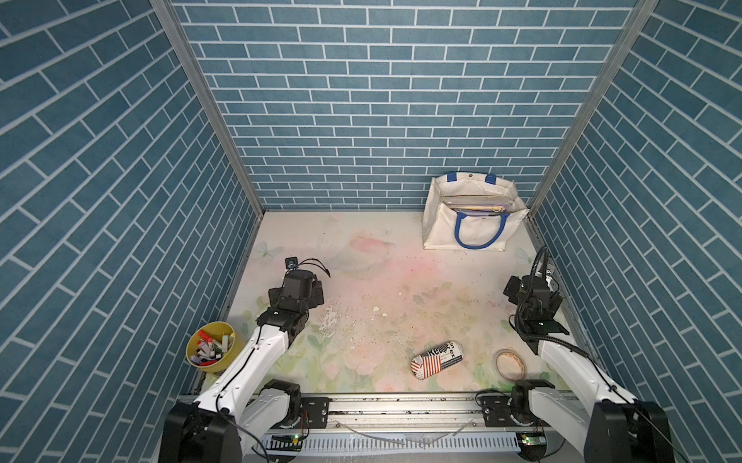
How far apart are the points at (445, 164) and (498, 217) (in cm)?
30.6
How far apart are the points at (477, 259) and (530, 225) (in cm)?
34.6
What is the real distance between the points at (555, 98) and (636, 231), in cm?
47.0
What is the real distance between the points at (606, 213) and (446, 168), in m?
0.532
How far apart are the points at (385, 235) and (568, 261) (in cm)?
68.2
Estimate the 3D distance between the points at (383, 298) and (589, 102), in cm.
90.4
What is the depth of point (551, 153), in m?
1.066
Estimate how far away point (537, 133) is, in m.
0.998
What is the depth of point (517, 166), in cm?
109.9
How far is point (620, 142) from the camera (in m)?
0.802
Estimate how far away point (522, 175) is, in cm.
113.0
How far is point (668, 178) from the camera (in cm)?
66.9
